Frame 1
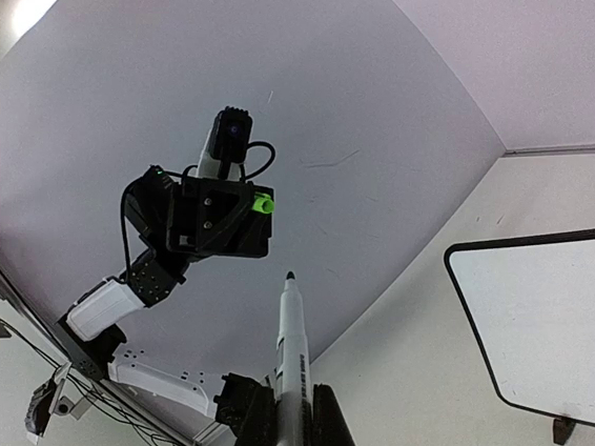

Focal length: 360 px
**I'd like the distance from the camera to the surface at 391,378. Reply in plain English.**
The surface at 391,378 lies at roughly 0.53 m from the camera.

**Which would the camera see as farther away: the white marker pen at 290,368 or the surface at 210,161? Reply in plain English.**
Measured from the camera, the farther of the white marker pen at 290,368 and the surface at 210,161 is the surface at 210,161.

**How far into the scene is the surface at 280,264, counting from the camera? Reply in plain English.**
The camera is separated from the surface at 280,264 by 0.73 m.

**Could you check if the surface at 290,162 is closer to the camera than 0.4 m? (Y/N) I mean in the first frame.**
N

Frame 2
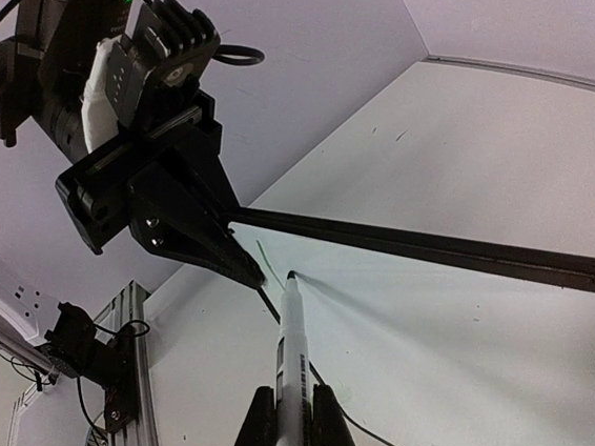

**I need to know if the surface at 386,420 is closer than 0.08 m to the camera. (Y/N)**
N

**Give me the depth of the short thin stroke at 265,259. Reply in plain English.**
From where the picture was taken, the short thin stroke at 265,259 is about 0.16 m away.

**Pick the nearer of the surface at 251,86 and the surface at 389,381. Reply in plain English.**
In this photo, of the surface at 251,86 and the surface at 389,381, the one closer to the camera is the surface at 389,381.

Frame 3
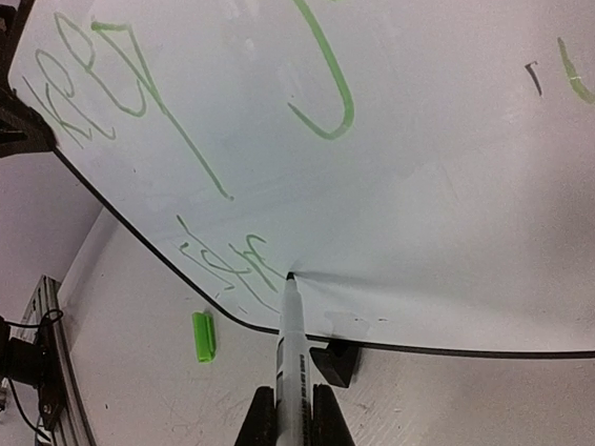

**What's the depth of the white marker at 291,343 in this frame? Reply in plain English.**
As far as I can tell, the white marker at 291,343 is 0.11 m from the camera.

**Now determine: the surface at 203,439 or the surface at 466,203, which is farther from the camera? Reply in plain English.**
Seen from the camera, of the surface at 203,439 and the surface at 466,203 the further one is the surface at 203,439.

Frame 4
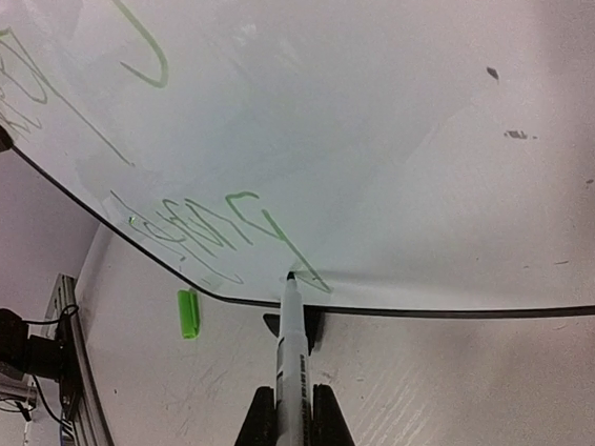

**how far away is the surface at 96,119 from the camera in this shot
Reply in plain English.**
As far as I can tell, the surface at 96,119 is 0.10 m from the camera.

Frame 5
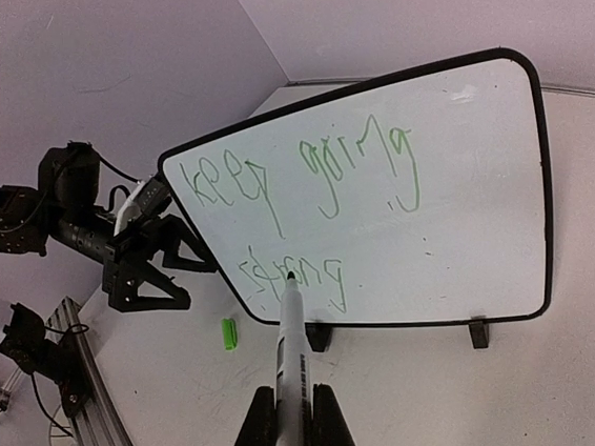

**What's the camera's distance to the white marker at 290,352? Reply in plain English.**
As far as I can tell, the white marker at 290,352 is 0.11 m from the camera.

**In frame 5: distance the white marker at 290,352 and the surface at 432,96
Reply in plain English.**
The distance from the white marker at 290,352 to the surface at 432,96 is 0.15 m.

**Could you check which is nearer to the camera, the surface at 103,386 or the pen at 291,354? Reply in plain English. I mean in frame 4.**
Of the surface at 103,386 and the pen at 291,354, the camera is closer to the pen at 291,354.

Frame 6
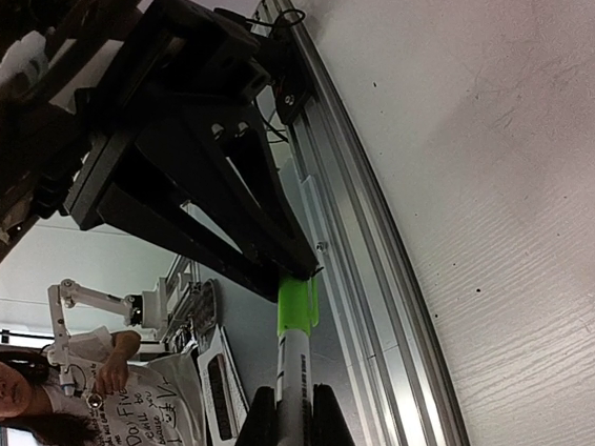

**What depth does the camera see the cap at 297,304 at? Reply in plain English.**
The cap at 297,304 has a depth from the camera of 0.13 m.

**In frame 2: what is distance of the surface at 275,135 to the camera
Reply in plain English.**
From where the picture was taken, the surface at 275,135 is about 0.63 m away.

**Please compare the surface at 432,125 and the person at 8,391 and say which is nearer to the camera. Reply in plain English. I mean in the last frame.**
Looking at the surface at 432,125 and the person at 8,391, what sits nearer the lens is the surface at 432,125.

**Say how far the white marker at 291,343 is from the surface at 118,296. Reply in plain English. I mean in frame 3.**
The real-world distance between the white marker at 291,343 and the surface at 118,296 is approximately 0.36 m.

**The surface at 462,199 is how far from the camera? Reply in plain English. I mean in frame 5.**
In camera coordinates, the surface at 462,199 has a depth of 0.21 m.

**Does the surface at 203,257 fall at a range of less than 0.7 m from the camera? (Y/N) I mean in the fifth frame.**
Y

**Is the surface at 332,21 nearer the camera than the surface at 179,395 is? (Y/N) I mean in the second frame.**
N

